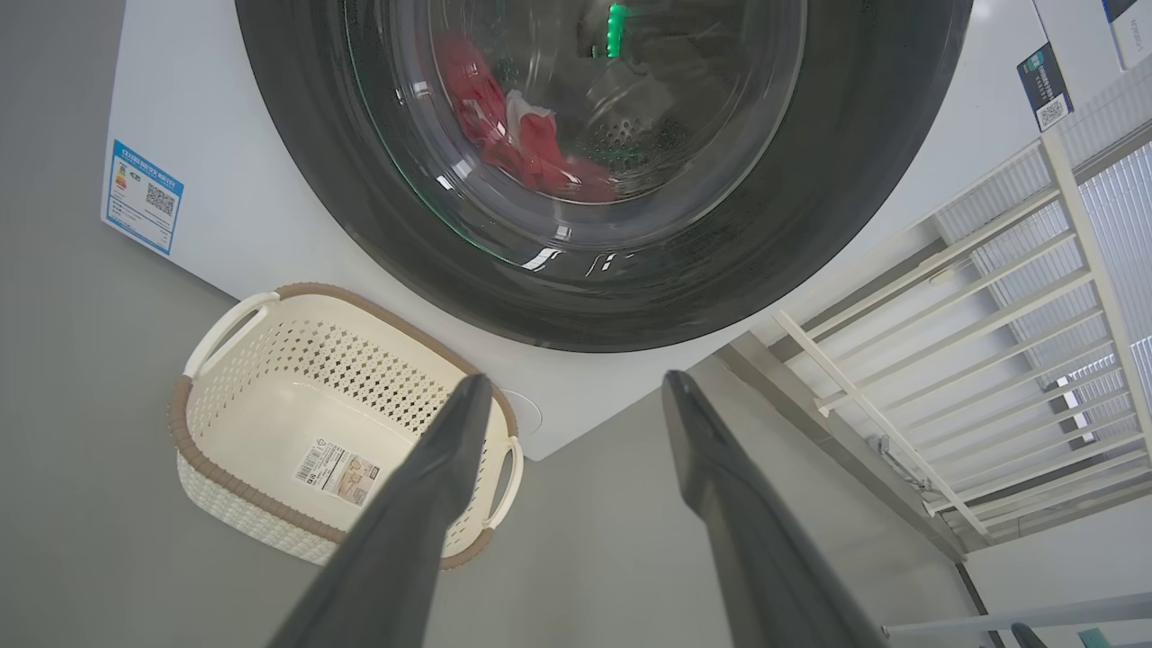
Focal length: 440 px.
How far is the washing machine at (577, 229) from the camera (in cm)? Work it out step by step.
Physical size ≈ 79.1 cm
Endpoints: (119, 229), (901, 229)
Size in the image = 901 − 119 = 782 px
Distance from the camera = focal length × physical size ÷ size in the image = 440 × 79.1 ÷ 782 = 44.5 cm
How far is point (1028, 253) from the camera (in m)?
1.31
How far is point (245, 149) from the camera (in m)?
0.38
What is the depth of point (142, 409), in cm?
41.6
